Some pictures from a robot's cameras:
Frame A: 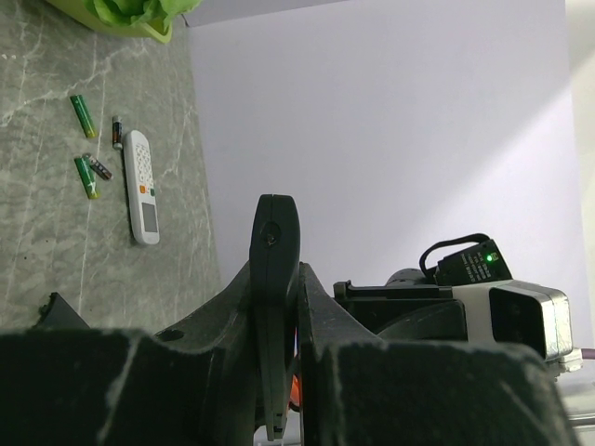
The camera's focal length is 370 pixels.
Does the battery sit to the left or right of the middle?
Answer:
left
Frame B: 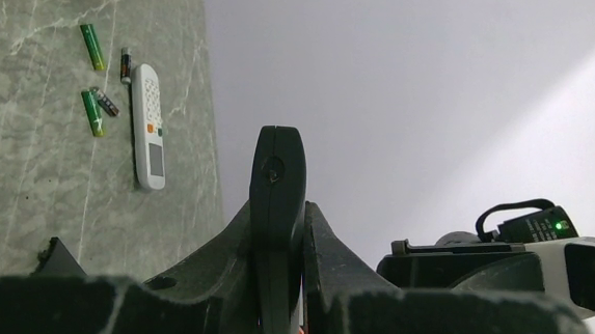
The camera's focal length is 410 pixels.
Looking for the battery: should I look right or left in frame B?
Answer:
left
